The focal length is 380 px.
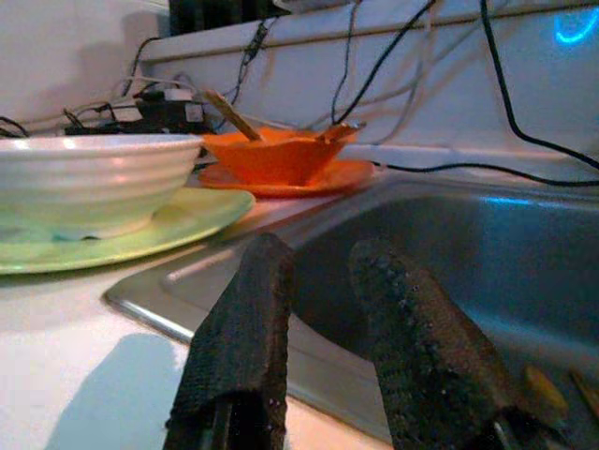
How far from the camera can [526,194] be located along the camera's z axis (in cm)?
39.9

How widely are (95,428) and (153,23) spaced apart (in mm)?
902

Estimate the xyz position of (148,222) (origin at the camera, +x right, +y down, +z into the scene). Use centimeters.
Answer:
(-11.4, 0.4, 28.8)

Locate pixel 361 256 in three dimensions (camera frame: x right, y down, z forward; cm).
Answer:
(1.7, 1.0, 9.7)

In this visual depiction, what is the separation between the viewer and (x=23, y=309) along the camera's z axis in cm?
18.9

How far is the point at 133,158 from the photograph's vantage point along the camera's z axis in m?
0.221

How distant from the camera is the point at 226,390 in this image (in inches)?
2.22

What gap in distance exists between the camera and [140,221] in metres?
0.272

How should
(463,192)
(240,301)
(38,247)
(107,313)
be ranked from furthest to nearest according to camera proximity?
(463,192), (38,247), (107,313), (240,301)

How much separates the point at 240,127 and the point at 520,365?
371 mm

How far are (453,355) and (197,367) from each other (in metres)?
0.042

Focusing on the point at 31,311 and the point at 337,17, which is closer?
the point at 31,311

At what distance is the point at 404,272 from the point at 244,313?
3.5 centimetres

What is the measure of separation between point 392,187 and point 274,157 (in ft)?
0.503

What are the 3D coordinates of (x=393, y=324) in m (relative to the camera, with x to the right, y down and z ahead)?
(0.019, 0.021, 0.074)

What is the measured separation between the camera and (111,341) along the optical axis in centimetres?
16.1

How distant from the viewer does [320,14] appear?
542mm

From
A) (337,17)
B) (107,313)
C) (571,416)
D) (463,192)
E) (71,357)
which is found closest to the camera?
(71,357)

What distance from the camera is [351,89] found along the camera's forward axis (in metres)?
0.548

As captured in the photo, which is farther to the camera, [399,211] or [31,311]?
[399,211]

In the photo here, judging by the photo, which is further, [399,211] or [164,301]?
[399,211]

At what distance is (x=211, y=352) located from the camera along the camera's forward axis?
0.208 feet

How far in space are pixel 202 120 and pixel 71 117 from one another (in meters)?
0.252
